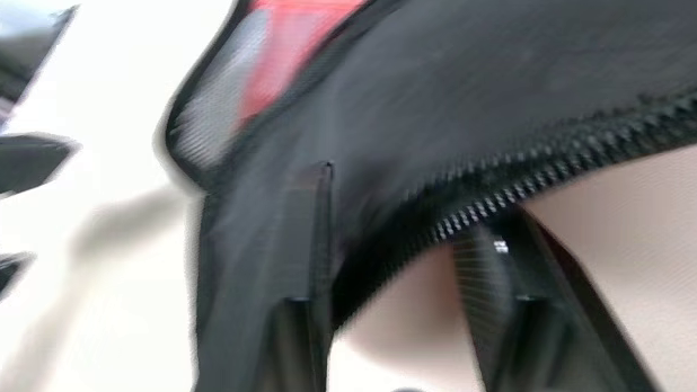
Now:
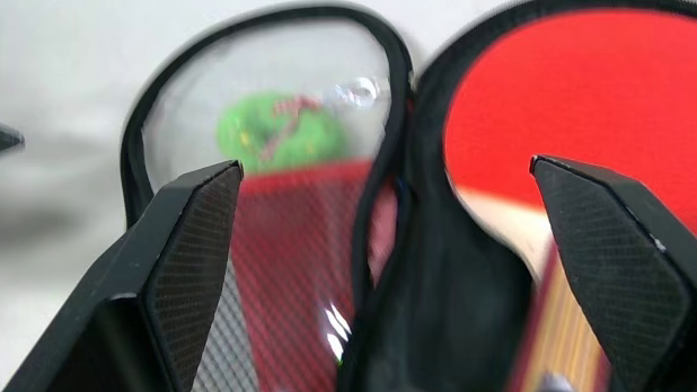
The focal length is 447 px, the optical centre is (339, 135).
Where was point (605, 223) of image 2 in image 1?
on the gripper
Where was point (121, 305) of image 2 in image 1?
on the gripper
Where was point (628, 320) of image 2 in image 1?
on the gripper
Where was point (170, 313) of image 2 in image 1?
on the gripper
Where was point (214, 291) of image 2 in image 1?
on the gripper
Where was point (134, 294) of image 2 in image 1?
on the gripper
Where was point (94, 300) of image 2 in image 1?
on the gripper
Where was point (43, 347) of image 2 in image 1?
on the gripper
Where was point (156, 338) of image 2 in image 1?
on the gripper
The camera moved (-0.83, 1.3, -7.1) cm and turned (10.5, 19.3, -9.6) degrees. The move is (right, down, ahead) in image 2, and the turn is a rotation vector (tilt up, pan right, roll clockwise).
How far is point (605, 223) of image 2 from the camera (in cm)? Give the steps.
Match in image 1: it moves with the camera, so can't triangulate
Estimated depth: about 7.7 cm
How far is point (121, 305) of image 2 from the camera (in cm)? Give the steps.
Match in image 1: it moves with the camera, so can't triangulate
Estimated depth: about 5.9 cm
